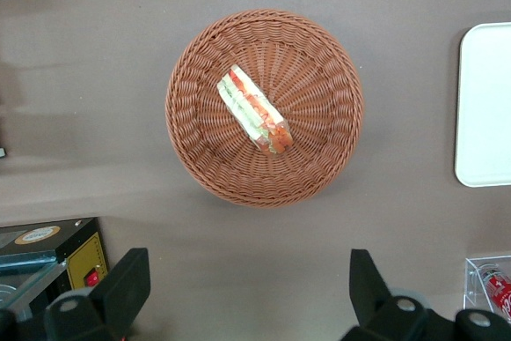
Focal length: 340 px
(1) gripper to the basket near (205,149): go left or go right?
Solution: Hmm, left.
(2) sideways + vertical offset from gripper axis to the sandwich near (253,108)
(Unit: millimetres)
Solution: Move the gripper 19 millimetres left and 50 millimetres up.
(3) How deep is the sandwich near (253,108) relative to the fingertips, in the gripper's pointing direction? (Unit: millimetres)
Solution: 313 millimetres.
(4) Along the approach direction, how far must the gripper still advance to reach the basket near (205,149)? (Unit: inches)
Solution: Roughly 15.5 inches ahead of the tips.
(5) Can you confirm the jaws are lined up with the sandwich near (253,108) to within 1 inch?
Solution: No.
